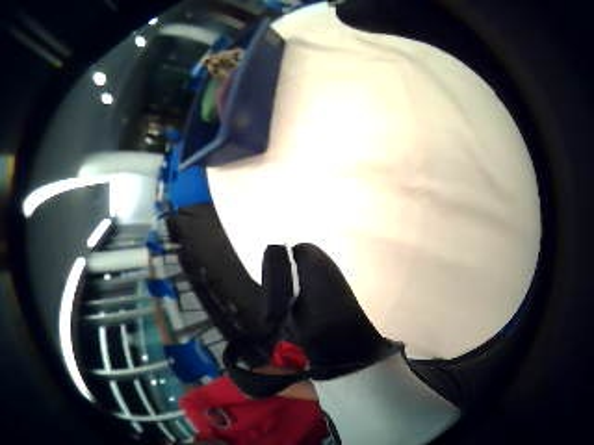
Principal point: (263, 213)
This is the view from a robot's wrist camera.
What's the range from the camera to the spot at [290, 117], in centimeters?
19.5 cm
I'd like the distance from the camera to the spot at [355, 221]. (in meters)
0.144 m
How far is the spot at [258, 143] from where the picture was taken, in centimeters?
21.6 cm
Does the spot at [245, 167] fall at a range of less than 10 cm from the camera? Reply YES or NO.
NO
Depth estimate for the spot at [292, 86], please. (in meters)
0.187 m
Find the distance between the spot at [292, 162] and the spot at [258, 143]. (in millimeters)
64 mm
